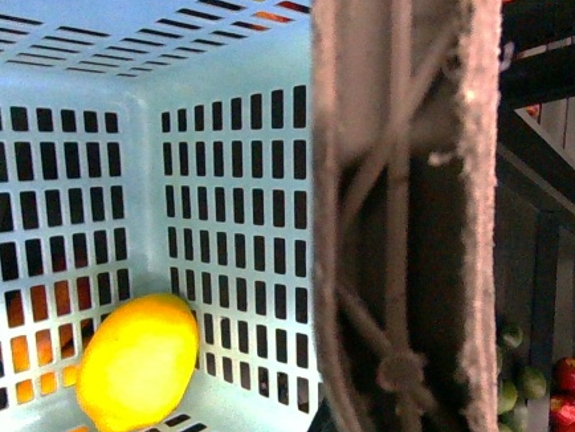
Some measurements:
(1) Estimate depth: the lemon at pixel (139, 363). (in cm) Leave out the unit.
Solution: 29.6
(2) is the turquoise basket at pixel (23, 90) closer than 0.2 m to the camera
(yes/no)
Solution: No.
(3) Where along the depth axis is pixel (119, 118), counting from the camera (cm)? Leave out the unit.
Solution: 33.6
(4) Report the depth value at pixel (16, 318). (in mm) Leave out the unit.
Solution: 296
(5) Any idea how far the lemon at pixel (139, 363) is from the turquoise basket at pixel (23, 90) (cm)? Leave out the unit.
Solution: 15.9
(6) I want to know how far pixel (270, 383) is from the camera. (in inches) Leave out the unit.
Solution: 11.7
